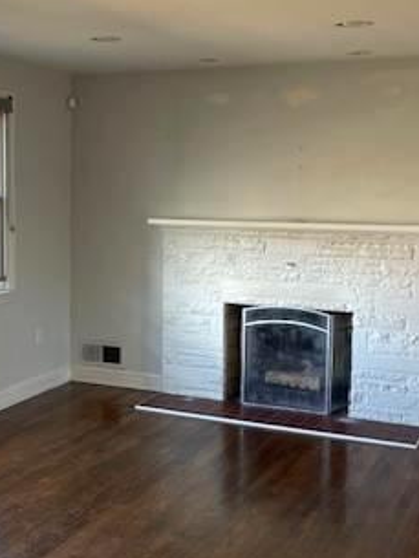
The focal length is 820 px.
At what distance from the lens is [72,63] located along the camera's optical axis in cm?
557

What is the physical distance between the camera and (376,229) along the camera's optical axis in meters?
5.46

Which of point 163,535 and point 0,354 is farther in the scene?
point 0,354

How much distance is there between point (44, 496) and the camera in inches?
162

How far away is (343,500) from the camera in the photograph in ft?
14.0

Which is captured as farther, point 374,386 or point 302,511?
point 374,386

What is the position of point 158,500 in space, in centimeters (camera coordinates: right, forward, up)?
(-26, 414, -110)

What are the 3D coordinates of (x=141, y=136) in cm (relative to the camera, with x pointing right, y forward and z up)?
(-51, 614, 108)

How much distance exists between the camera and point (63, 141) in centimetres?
619

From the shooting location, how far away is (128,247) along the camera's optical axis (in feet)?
20.6

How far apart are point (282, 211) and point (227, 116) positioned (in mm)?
793

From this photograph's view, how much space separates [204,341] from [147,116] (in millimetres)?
1730

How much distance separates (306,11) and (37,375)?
3433 mm

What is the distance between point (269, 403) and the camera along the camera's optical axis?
5903 mm

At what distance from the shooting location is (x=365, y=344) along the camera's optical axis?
18.4 feet

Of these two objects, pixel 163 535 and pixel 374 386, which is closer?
pixel 163 535

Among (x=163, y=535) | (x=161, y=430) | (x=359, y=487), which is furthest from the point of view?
(x=161, y=430)

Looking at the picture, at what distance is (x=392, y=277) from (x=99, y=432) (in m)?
2.15

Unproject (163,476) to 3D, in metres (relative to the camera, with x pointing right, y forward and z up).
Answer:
(-0.25, 4.48, -1.07)

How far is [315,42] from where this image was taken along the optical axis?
4808mm

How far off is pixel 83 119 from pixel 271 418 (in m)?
2.65

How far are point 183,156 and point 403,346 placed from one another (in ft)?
6.72

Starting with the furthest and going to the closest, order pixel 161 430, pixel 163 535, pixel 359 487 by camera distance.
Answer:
pixel 161 430, pixel 359 487, pixel 163 535
